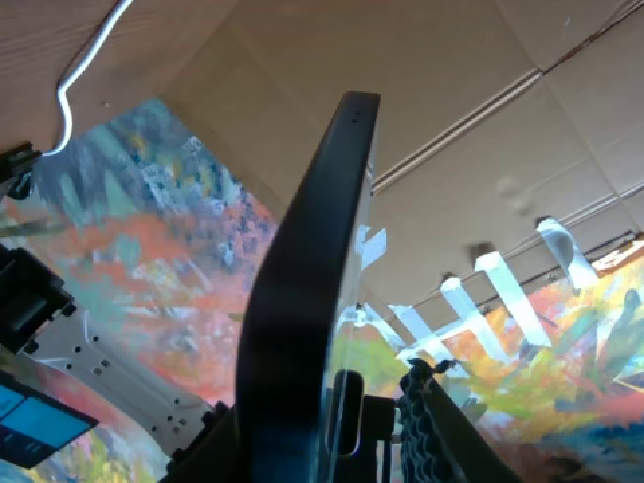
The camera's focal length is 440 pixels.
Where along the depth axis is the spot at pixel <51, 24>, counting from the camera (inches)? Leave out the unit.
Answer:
14.0
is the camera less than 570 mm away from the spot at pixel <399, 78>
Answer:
Nope.
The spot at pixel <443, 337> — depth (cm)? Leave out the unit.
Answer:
114.9
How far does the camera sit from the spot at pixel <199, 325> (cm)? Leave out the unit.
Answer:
128.4
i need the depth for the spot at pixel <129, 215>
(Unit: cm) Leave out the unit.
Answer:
110.3
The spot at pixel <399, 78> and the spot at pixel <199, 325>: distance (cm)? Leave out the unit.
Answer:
88.3
